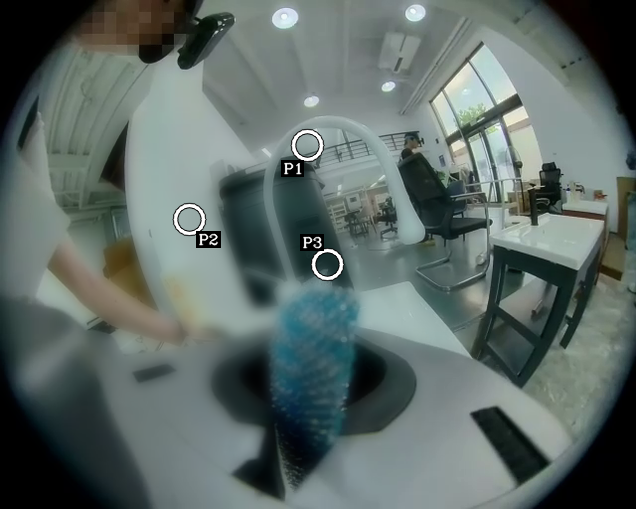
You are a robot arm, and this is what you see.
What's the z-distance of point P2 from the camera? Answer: 44.8 centimetres
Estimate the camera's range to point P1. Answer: 488.2 centimetres
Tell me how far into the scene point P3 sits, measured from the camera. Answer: 75.4 centimetres
